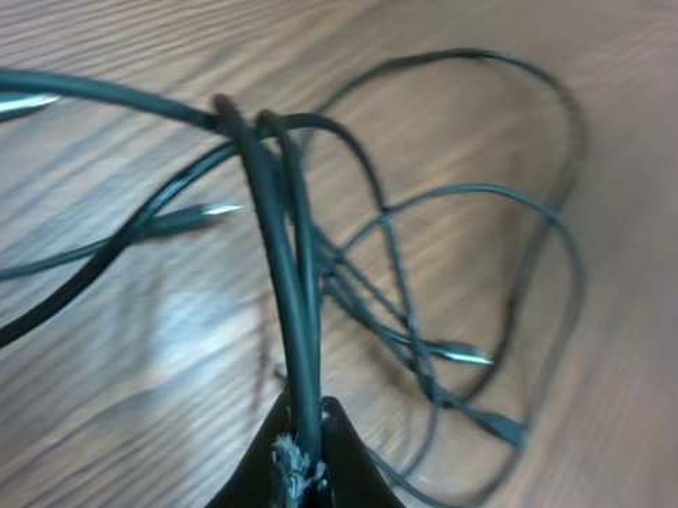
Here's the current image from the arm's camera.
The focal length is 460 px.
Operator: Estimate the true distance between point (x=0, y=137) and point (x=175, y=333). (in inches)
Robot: 4.4 inches
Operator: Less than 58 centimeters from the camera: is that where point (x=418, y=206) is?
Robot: yep
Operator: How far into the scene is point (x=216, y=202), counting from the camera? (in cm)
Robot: 22.4 centimeters
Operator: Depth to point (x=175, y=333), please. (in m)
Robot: 0.200 meters
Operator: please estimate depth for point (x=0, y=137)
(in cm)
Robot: 18.6 centimeters
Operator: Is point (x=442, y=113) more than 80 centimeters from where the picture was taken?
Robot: nope
